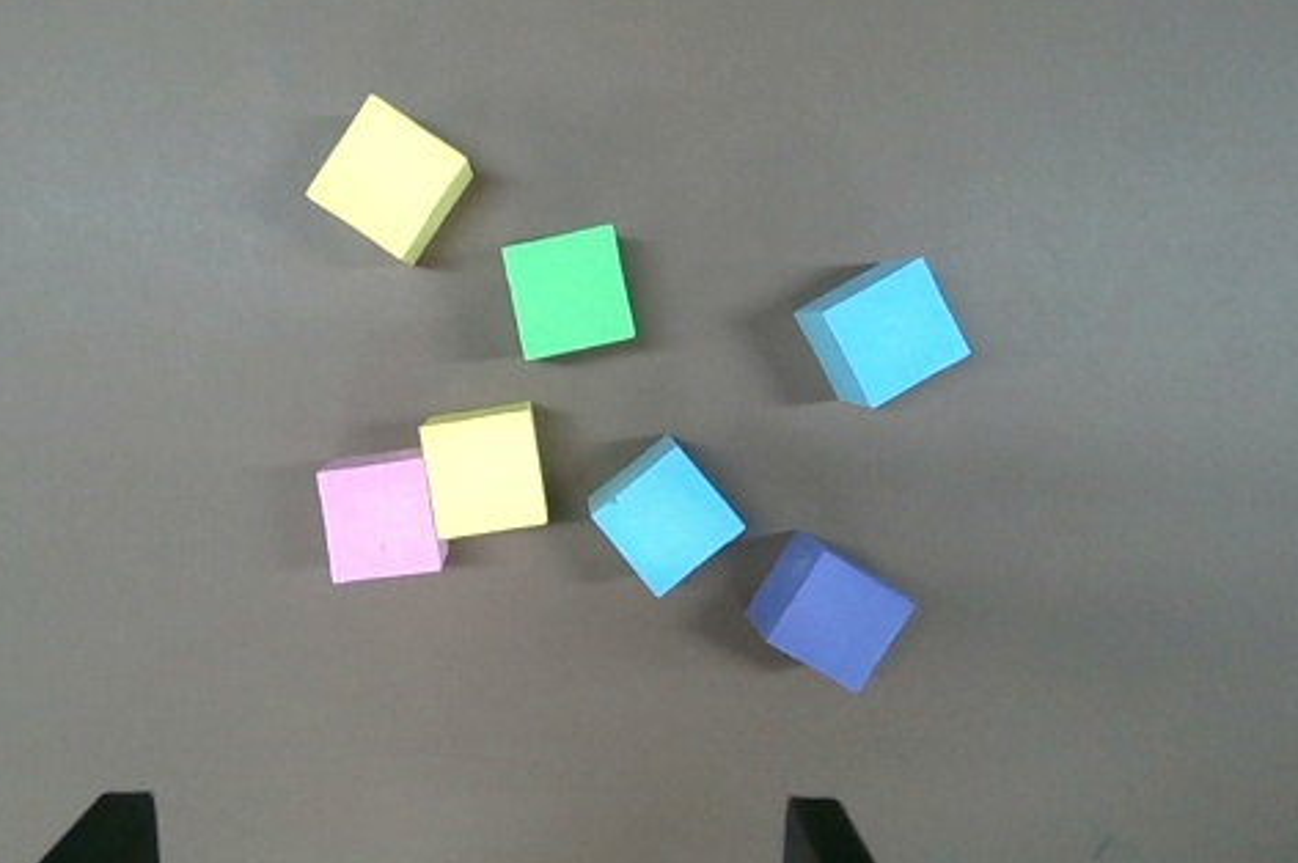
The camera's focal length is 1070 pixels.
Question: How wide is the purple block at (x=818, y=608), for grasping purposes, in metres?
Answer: To fit around the purple block at (x=818, y=608), the fingers should spread 0.076 m.

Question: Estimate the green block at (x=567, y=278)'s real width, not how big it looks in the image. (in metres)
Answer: Measured across, the green block at (x=567, y=278) comes to 0.059 m.

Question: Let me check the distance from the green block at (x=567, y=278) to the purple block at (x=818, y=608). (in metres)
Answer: The vector from the green block at (x=567, y=278) to the purple block at (x=818, y=608) has a length of 0.224 m.

